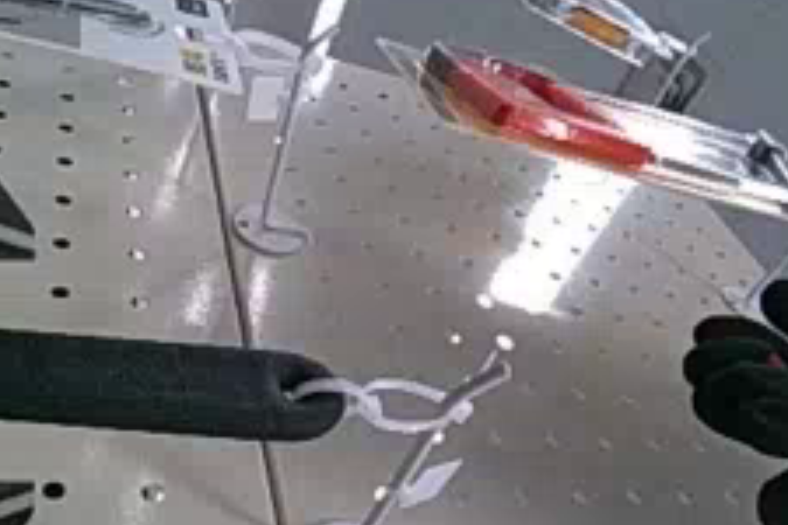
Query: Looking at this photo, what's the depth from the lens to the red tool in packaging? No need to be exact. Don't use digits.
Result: Thirty-one centimetres
